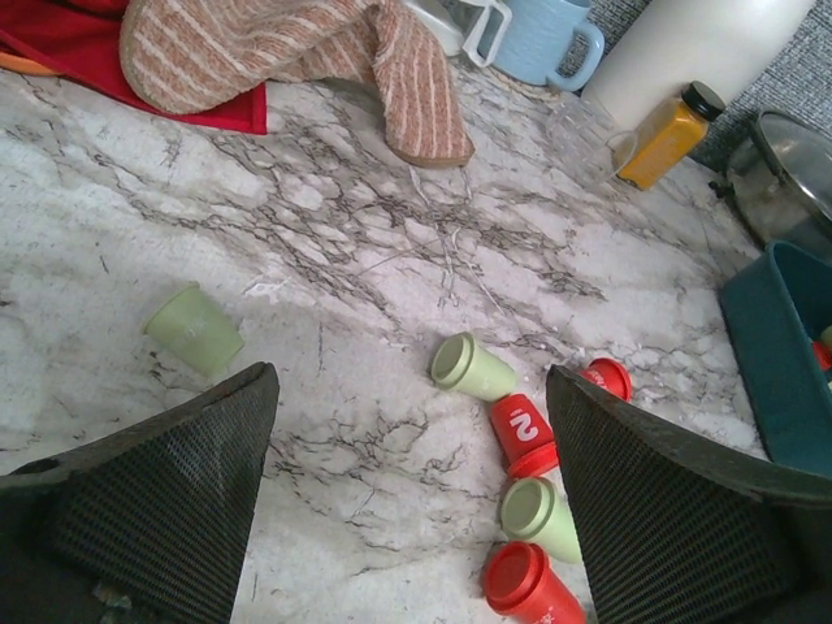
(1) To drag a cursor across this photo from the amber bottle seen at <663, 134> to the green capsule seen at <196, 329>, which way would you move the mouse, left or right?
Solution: left
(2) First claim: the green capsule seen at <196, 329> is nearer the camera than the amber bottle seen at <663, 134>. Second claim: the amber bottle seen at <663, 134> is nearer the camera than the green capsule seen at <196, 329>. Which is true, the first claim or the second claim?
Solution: the first claim
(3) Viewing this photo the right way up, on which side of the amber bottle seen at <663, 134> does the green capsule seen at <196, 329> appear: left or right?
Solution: left
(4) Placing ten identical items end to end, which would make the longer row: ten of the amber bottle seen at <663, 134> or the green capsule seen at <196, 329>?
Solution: the amber bottle
